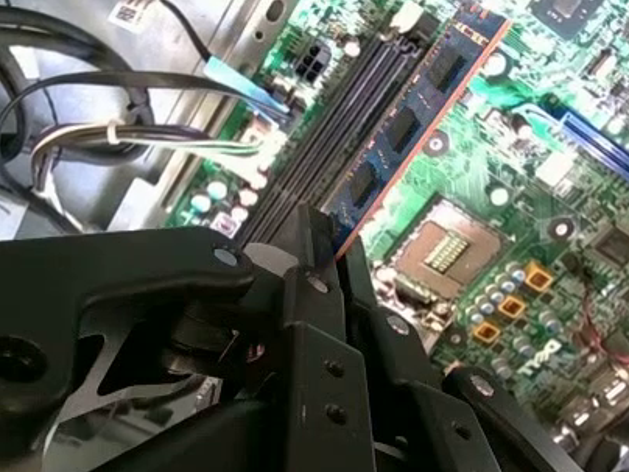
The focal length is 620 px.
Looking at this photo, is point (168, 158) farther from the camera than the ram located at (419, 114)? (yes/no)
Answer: yes
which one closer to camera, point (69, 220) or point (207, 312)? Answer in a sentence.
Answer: The closer one is point (207, 312).
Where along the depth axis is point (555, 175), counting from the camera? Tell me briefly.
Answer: 10.9 in, roughly.
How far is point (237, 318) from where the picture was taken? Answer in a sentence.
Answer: It's 4.3 in away.
